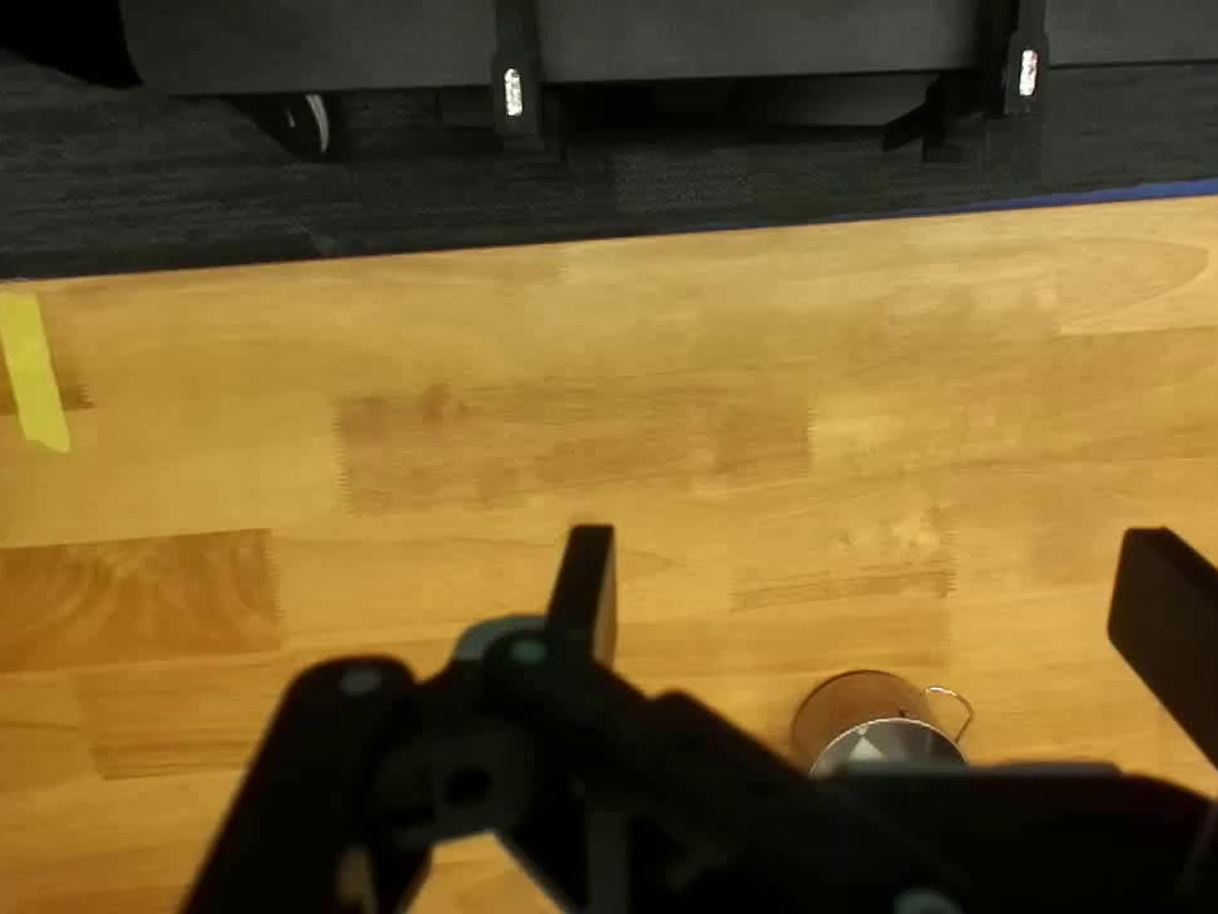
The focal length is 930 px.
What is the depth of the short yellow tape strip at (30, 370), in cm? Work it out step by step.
Actual size ≈ 8.8 cm
Endpoints: (11, 292), (49, 448)
Size in the image = √((49 − 11)² + (448 − 292)²) = 161 px
Depth = focal length × actual size ÷ size in the image = 930 × 8.8 ÷ 161 = 50.8 cm
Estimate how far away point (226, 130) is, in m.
1.243
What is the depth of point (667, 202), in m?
1.281
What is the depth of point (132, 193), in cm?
125.7
